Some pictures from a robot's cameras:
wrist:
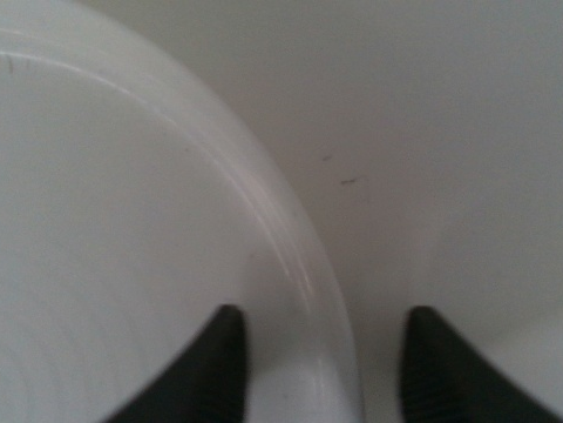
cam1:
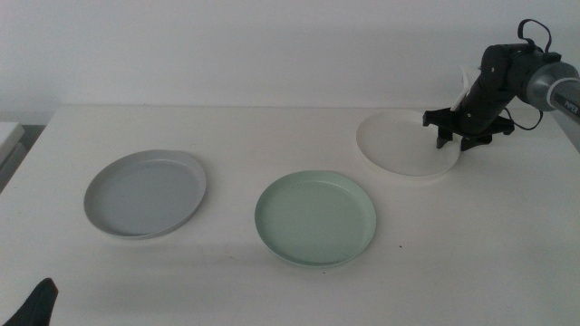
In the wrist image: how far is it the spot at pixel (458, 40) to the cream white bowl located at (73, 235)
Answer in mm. approx 100 millimeters
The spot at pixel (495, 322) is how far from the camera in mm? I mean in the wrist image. About 123 millimeters.
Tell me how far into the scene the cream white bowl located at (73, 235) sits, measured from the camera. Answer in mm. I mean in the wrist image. 123 millimeters.
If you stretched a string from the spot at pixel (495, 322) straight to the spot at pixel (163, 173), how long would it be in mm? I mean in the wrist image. My estimate is 84 millimeters.
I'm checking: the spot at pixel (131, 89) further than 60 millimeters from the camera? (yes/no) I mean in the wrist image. Yes
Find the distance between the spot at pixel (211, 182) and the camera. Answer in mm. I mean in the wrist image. The spot at pixel (211, 182) sits about 121 millimeters away.
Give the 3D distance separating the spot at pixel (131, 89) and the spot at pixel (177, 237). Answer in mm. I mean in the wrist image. About 35 millimeters apart.
